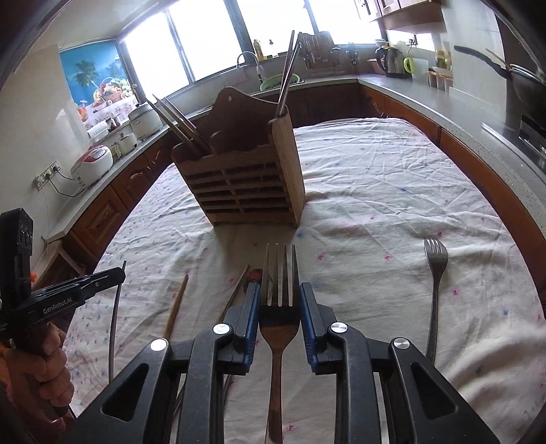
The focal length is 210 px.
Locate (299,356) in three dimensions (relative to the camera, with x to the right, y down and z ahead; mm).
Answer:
(19, 106, 162)

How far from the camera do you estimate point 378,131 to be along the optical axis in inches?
16.79

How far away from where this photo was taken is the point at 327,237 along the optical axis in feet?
0.815

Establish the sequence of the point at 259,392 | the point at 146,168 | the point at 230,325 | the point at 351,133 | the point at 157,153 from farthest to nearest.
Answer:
the point at 157,153 > the point at 146,168 > the point at 351,133 > the point at 259,392 > the point at 230,325

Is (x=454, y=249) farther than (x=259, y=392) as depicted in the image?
Yes

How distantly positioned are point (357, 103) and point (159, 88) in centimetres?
208.7

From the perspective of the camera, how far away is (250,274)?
0.218 m

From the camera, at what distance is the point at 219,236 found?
0.989 feet

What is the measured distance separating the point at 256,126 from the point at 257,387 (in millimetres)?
285

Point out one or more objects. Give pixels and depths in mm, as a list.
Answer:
- held fork (279, 293): 115 mm

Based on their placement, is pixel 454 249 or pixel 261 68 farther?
pixel 261 68

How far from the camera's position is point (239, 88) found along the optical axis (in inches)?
60.65

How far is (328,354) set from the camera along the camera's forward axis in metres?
0.065

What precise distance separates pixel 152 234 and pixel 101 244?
32.35 inches

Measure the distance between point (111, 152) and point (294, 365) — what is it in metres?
1.748

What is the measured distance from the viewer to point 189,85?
5.401ft

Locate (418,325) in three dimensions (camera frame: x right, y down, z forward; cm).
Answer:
(12.7, 8.2, 14.5)

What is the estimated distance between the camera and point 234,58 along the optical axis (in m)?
1.478
